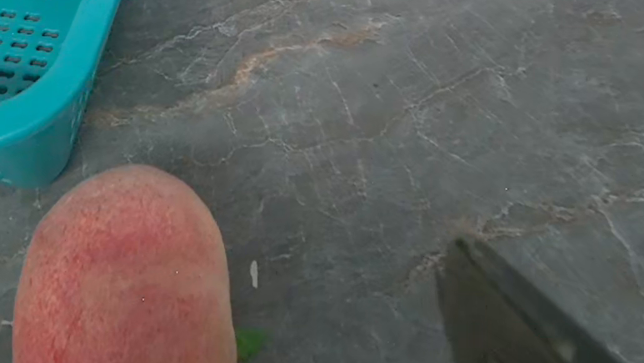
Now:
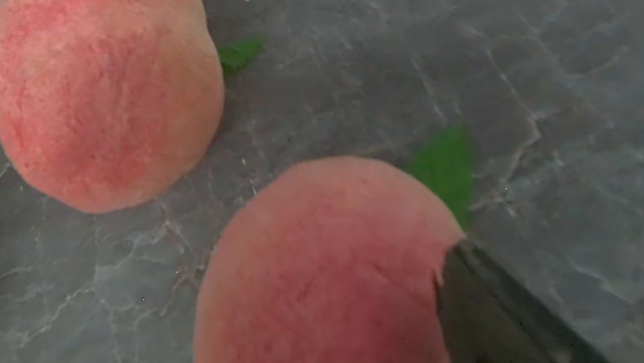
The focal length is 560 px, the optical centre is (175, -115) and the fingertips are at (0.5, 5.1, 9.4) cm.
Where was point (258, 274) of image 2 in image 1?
out of view
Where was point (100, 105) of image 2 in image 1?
out of view
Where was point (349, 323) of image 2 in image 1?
out of view
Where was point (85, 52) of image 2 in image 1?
[147, 300]
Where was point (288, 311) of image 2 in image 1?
out of view
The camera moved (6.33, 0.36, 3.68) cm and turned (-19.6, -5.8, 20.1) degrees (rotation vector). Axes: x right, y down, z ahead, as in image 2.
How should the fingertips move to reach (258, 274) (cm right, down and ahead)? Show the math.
Same point in image 1: out of view, so can't triangulate
Depth by eye ~ 11.4 cm
Right of the camera ~ 1.7 cm
Down from the camera ~ 7.4 cm
Offset = (right, down, depth) - fingertips = (1.7, 7.4, 11.4) - (0.5, 5.1, 9.4) = (1.2, 2.3, 2.0) cm
Between the fingers? no
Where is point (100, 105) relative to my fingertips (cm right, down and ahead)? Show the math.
Same point in image 1: out of view, so can't triangulate
Depth by eye ~ 14.9 cm
Right of the camera ~ -2.0 cm
Down from the camera ~ 5.5 cm
Offset = (right, down, depth) - fingertips = (-2.0, 5.5, 14.9) - (0.5, 5.1, 9.4) = (-2.5, 0.4, 5.5) cm
Between the fingers? no
